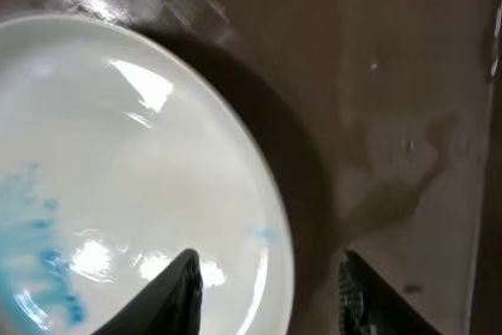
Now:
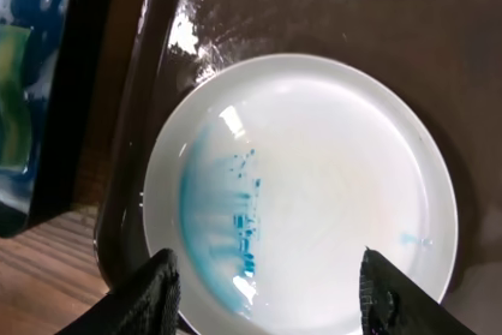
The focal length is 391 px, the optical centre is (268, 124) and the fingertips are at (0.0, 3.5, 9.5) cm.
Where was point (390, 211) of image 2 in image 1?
[221, 202]
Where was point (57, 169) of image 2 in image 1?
out of view
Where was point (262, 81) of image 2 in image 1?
[9, 63]
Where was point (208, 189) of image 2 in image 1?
out of view
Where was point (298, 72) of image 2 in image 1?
[56, 39]
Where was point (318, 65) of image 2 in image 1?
[77, 26]
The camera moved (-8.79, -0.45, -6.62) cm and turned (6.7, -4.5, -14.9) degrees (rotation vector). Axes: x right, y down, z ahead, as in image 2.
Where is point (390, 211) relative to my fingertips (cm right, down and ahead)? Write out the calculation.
In image 1: (221, 202)
Lens distortion: small
With the camera's turn undone = (221, 202) rotated by (-6.7, 4.5, 14.9) degrees = (226, 238)
Shift in x = 226 − 390 = -164 px
Pixels from centre = 226 − 268 = -42 px
Depth = (focal length × move right − pixels from centre × move ahead) ÷ shift = (391 × (-8.79) − (-42) × (-6.62)) ÷ (-164) = (-3436.89 − 278.04) ÷ (-164) = -3714.93 ÷ (-164) = 22.7 cm
Right of the camera = (x − centre x) × depth ÷ focal length = (390 − 268) × 22.7 ÷ 391 = 7.1 cm
Down from the camera = (y − centre y) × depth ÷ focal length = (211 − 124) × 22.7 ÷ 391 = 5.1 cm
From the fingertips = (right, down, depth) − fingertips = (7.1, 5.1, 22.7) − (0.0, 3.5, 9.5) = (7.1, 1.6, 13.2) cm
Between the fingers? no
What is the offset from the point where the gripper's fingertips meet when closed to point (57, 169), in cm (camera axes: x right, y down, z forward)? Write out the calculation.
In image 1: out of view, so can't triangulate
Estimated depth ≈ 27.7 cm
Right of the camera ≈ -15.1 cm
Down from the camera ≈ 3.2 cm
From the fingertips = (right, down, depth) − fingertips = (-15.1, 3.2, 27.7) − (0.0, 3.5, 9.5) = (-15.1, -0.3, 18.2) cm
Between the fingers? no
